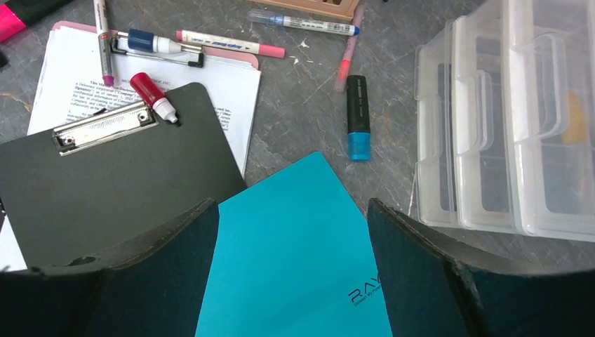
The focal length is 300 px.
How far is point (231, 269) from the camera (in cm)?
29.9
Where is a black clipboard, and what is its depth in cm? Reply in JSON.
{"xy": [106, 175], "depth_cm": 30.7}
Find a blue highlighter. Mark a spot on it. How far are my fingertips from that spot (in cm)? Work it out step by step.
Where the fingertips would meet: pixel (292, 203), depth ~ 15.0 cm
Blue highlighter: pixel (358, 114), depth ~ 36.0 cm
Forward = object depth - fingertip depth = 36.0 - 15.0 = 21.0 cm
Right of the fingertips ~ 7.5 cm
Down from the fingertips ~ -8.2 cm
Distance = sqrt(forward**2 + right**2 + down**2) = sqrt(21.0**2 + 7.5**2 + (-8.2)**2) = 23.8 cm
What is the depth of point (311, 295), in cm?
30.1
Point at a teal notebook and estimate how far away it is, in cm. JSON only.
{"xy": [294, 282], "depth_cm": 30.3}
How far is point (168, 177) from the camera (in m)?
0.318
